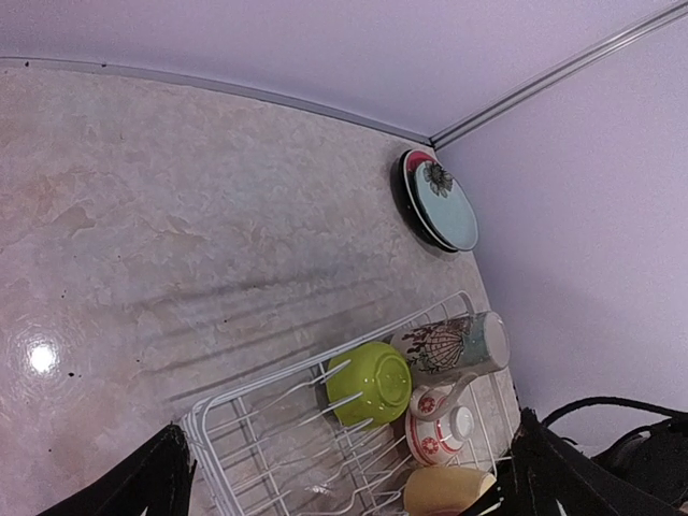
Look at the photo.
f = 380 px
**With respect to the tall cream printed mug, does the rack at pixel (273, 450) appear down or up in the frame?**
down

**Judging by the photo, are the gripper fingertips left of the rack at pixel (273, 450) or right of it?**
right

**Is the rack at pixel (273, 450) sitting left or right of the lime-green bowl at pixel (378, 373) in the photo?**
left

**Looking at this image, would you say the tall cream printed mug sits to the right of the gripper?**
yes

